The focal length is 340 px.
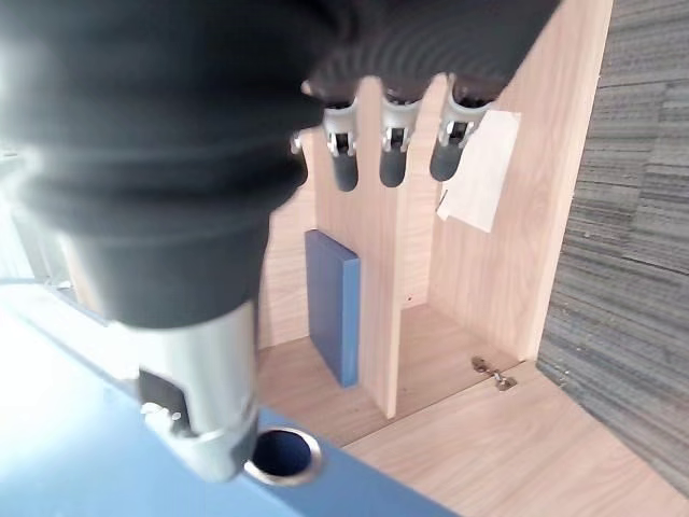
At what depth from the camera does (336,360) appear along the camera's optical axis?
62.6 cm

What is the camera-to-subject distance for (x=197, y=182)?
0.053m

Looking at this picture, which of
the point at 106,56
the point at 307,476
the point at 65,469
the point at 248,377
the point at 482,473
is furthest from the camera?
the point at 482,473

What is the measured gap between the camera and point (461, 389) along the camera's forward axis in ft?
2.000

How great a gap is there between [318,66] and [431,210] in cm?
76.9

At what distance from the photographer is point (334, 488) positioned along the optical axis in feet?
0.465

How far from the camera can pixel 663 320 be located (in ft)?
1.798

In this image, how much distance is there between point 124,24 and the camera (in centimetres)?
4.1

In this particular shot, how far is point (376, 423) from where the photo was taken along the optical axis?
550mm

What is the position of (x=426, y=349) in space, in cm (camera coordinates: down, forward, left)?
(15.4, 70.3, -20.4)

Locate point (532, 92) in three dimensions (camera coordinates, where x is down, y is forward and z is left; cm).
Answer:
(-32.2, 60.1, -36.0)

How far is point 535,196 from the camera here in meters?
0.626

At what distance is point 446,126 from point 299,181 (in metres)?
0.109

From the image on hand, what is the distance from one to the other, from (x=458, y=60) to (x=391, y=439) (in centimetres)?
54.1

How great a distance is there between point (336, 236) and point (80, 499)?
0.498 meters

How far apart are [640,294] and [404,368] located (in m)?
0.417

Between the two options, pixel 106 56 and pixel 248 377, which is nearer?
pixel 106 56

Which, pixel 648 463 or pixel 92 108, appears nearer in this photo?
pixel 92 108

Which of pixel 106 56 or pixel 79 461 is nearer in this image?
pixel 106 56

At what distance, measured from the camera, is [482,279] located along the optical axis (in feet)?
2.434

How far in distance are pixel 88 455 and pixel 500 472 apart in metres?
0.507

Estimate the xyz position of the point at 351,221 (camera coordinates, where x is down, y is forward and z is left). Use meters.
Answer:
(-0.087, 0.550, -0.038)

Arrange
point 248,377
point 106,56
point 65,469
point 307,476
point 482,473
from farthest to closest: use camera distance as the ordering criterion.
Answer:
point 482,473 → point 65,469 → point 307,476 → point 248,377 → point 106,56
